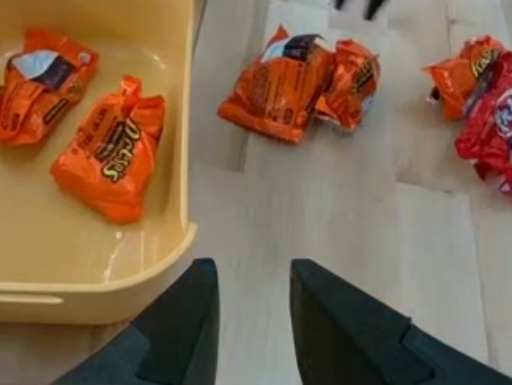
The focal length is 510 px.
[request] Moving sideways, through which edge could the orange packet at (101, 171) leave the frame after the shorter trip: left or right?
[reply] left
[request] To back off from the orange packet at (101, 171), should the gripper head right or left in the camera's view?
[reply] right
